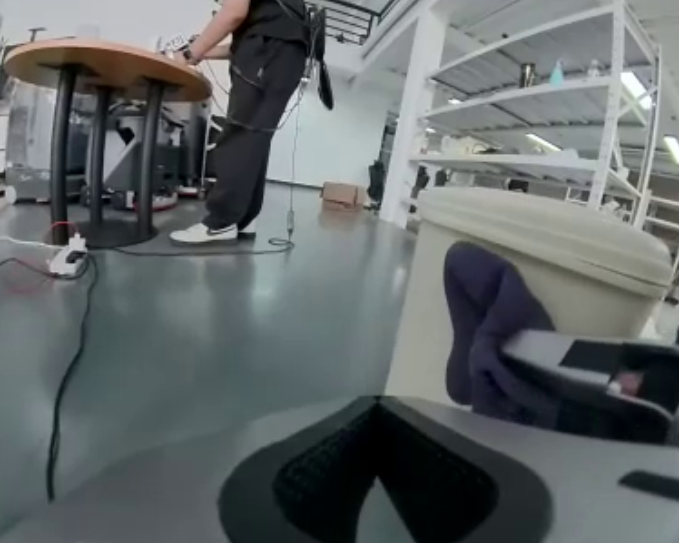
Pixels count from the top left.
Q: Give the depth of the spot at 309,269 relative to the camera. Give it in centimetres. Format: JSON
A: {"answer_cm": 116.9}
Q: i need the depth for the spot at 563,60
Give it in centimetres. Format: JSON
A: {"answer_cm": 120.6}
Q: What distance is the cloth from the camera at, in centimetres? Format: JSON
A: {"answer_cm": 17.5}
